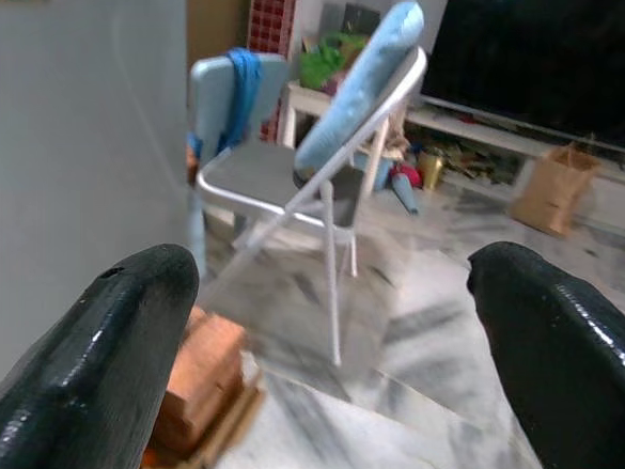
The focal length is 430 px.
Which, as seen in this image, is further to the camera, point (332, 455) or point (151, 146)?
point (332, 455)

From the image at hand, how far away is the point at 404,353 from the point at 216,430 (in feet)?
1.818

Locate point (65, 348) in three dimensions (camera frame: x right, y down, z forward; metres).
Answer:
(-0.035, 0.016, 0.060)

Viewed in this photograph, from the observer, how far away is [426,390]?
108.6 cm

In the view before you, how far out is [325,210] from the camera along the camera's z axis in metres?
0.883

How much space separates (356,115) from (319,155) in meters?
0.115

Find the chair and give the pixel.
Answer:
(325, 167)

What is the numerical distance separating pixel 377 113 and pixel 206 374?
0.566m

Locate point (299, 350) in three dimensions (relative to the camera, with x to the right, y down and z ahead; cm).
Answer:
(-3.4, 30.4, 113.1)

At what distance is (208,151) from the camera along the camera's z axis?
1145 mm

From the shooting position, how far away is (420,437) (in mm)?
972

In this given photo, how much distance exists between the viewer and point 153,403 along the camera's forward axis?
85 mm

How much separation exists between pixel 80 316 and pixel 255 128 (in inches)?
48.22

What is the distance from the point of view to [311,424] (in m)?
0.958

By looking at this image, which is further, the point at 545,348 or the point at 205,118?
the point at 205,118

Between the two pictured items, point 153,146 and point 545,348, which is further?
point 153,146

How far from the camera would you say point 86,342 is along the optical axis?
0.199ft

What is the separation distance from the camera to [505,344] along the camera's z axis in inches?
3.51
